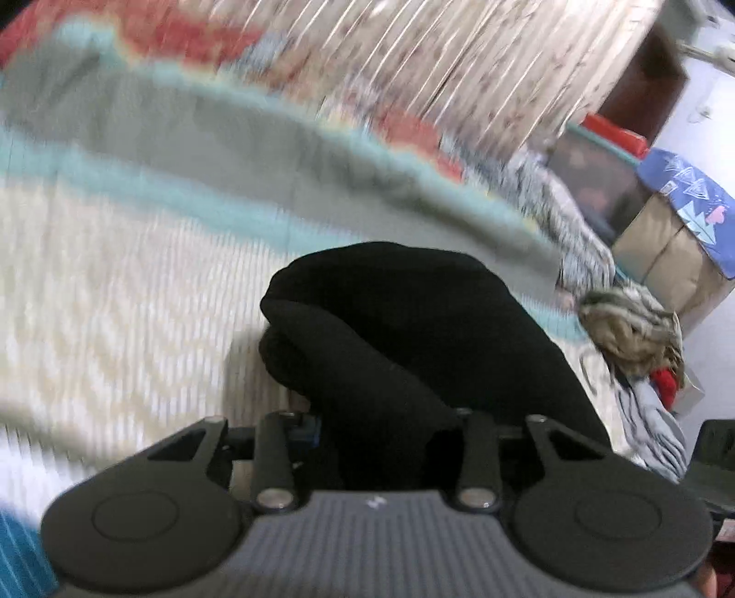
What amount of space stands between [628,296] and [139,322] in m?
0.845

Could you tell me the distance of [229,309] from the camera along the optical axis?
281mm

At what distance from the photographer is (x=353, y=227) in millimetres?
511

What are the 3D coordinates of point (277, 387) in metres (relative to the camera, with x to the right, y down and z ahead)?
(-0.076, 0.054, 0.249)

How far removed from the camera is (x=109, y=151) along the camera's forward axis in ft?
1.087

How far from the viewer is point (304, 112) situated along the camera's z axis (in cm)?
53.8

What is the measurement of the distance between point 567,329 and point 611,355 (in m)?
0.118

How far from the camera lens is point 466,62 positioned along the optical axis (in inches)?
39.62

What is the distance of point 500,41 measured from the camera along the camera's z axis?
0.930 meters

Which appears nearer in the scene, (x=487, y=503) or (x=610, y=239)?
(x=487, y=503)

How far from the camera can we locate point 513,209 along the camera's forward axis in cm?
79.2

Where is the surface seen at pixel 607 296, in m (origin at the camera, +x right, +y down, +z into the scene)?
(0.528, -0.045, 0.657)

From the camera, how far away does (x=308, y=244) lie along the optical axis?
425mm

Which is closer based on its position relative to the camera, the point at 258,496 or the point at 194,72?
the point at 258,496

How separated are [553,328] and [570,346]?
0.051m

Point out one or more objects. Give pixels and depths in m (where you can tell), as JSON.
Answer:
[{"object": "black pants", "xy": [404, 331]}, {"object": "bedspread", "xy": [115, 275], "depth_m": 0.226}]

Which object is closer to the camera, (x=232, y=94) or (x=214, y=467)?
(x=214, y=467)

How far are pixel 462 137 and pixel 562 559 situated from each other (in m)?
1.492
